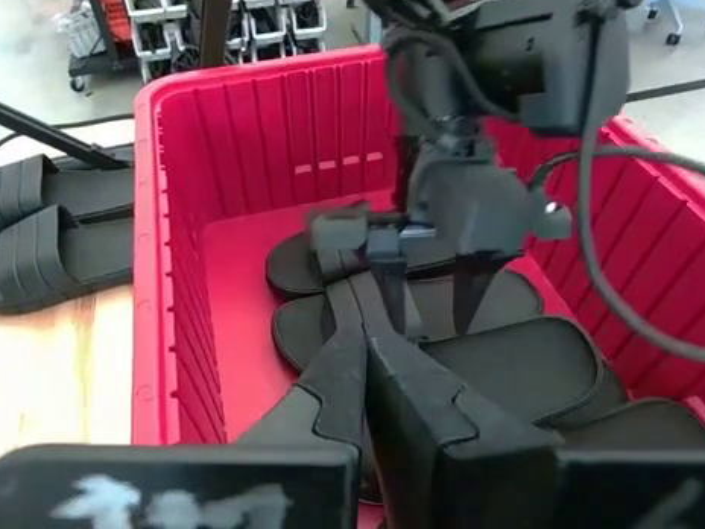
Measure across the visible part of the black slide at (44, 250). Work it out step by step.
Real size ≈ 11.0 cm
Edge pixels: (34, 215), (60, 301)
Size in the image = √((60 - 34)² + (301 - 215)²) = 90 px
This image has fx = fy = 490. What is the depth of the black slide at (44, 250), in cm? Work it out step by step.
Depth = focal length × real size / size in the image = 490 × 11.0 / 90 = 59.9 cm
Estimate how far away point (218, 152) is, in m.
0.58
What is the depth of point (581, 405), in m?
0.44
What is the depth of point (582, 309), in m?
0.51
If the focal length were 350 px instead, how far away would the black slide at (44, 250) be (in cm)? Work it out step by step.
Depth = focal length × real size / size in the image = 350 × 11.0 / 90 = 42.8 cm
